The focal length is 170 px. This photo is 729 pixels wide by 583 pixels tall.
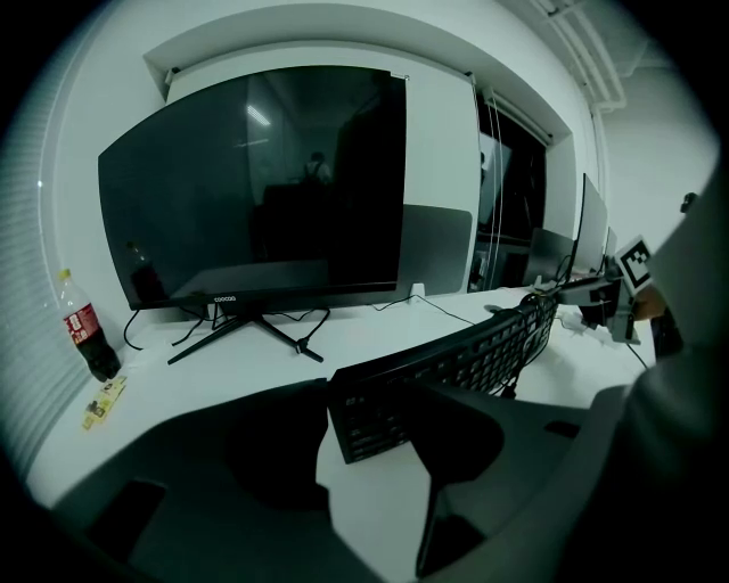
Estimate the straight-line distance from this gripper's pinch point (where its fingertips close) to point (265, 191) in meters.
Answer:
0.261

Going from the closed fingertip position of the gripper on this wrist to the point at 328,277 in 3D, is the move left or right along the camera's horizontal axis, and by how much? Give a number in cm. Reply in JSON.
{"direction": "left", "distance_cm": 6.6}

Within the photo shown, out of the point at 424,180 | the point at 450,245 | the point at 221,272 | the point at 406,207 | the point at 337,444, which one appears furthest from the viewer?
the point at 424,180

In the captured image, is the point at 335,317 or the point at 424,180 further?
the point at 424,180

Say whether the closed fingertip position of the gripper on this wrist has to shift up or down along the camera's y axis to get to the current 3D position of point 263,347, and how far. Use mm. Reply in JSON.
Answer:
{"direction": "down", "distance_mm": 54}

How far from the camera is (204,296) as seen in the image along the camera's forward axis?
24.6 centimetres

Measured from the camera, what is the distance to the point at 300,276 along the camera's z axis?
0.269 m

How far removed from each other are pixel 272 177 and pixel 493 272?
1.136 m

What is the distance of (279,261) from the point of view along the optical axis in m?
0.252

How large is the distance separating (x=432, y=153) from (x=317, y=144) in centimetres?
54.3

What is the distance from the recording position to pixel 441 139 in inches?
19.21

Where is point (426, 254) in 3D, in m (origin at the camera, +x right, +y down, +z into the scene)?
(0.159, -0.097, 0.418)

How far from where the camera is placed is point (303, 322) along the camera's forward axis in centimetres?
38.8

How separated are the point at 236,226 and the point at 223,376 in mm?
244

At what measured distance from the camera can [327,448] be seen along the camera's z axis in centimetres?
15.0

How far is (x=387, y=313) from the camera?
424mm

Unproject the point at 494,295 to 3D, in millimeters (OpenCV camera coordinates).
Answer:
(446, 9, 505)

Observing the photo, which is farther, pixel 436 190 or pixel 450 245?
pixel 436 190

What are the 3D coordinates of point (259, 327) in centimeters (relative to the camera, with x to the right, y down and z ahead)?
(-24.1, 8.0, 35.9)

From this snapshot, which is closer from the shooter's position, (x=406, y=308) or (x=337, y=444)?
(x=337, y=444)

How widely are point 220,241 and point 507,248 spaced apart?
136.6 centimetres

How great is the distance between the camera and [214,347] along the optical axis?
28.2 centimetres

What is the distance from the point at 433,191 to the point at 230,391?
78.4 cm

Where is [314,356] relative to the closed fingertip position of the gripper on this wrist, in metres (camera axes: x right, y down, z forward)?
(-0.091, 0.056, 0.167)

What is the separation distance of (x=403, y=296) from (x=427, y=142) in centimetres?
56.9

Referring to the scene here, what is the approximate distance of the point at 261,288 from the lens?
0.264 meters

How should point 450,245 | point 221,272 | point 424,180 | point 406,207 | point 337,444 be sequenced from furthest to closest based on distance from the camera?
point 424,180, point 450,245, point 406,207, point 221,272, point 337,444
